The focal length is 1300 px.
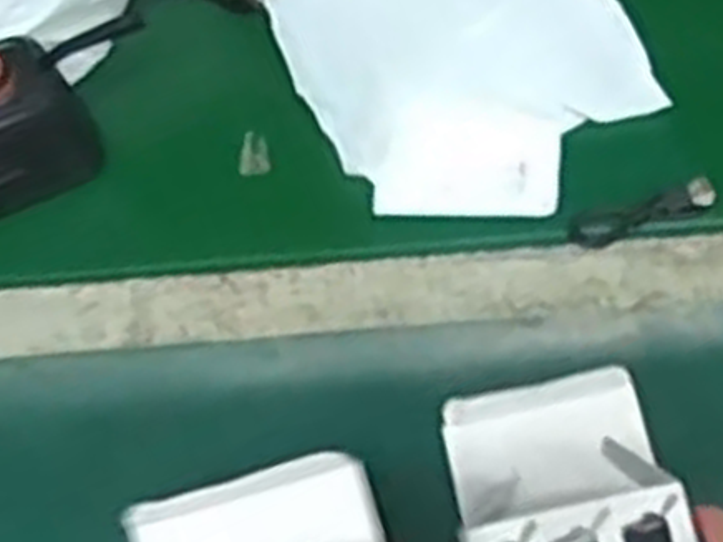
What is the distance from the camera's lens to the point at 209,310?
0.703 meters

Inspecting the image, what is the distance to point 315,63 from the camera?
0.691m

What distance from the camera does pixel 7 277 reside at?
0.726 meters

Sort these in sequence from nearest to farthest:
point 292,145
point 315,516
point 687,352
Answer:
point 315,516
point 687,352
point 292,145

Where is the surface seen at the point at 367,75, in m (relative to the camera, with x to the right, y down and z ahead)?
(0.003, -0.106, 0.698)

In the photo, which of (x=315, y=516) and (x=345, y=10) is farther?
(x=345, y=10)

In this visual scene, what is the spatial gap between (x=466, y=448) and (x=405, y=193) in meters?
0.145

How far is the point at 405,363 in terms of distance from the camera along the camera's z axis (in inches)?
26.75

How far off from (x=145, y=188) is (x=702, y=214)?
1.012 feet

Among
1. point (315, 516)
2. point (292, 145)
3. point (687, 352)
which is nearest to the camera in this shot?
point (315, 516)

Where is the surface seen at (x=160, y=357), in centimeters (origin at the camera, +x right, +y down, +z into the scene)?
(-10.5, 4.4, 69.9)

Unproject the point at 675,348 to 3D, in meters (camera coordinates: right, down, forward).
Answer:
(0.160, 0.040, 0.657)

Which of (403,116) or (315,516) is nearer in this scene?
(315,516)

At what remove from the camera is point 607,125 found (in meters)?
0.710

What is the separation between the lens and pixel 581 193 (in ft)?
2.307

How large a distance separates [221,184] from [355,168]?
0.082m

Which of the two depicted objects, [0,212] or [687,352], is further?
[0,212]

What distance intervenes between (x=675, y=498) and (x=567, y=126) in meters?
0.229

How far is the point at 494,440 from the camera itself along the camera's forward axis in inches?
25.41

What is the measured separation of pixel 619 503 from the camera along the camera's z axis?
0.571m

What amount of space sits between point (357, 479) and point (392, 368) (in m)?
0.161

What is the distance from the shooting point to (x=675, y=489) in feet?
1.868

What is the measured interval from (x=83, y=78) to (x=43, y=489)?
0.776 feet
